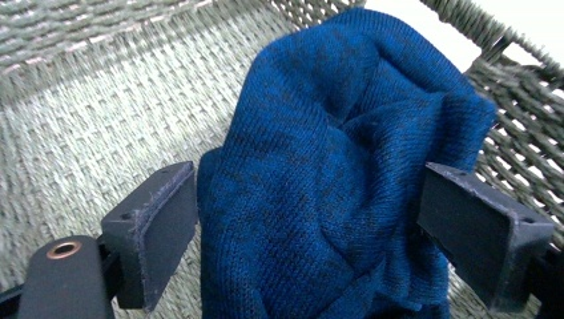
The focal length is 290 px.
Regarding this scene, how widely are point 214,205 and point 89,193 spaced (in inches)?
6.26

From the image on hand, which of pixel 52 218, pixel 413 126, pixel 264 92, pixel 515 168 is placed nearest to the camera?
pixel 413 126

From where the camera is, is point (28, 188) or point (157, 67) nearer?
point (28, 188)

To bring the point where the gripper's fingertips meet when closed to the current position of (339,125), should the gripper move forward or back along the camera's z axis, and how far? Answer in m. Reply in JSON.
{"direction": "forward", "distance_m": 0.019}

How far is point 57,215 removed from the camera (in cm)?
19.4

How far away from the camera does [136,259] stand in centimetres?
6.5

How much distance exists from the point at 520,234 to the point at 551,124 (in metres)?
0.12

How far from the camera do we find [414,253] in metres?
0.10

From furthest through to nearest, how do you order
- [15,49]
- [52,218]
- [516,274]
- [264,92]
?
[15,49], [52,218], [264,92], [516,274]

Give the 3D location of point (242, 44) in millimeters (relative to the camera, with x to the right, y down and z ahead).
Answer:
(-37, -109, 274)

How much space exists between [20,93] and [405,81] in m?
0.29

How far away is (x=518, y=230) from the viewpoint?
0.06 m

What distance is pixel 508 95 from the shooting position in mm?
148

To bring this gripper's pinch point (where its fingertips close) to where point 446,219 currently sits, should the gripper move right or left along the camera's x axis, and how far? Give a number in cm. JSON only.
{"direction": "right", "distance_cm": 3.7}

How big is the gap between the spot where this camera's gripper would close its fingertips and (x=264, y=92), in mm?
38

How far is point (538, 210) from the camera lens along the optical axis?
172mm

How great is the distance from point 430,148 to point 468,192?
0.078 feet

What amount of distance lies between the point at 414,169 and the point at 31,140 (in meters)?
0.26

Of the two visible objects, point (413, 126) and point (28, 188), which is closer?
point (413, 126)

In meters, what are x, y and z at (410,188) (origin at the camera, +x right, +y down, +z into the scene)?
(0.042, 0.009, 0.094)

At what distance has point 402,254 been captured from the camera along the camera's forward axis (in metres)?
0.10

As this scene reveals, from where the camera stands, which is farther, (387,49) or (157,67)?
(157,67)

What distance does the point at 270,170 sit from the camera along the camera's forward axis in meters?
0.11

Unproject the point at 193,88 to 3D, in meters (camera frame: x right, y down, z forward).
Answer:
(-0.076, -0.061, 0.248)

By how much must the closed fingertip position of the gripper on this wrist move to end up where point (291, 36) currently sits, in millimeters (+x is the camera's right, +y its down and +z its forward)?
(-5, -60, 9)

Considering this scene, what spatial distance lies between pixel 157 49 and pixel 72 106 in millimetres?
87

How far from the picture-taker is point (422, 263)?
0.336ft
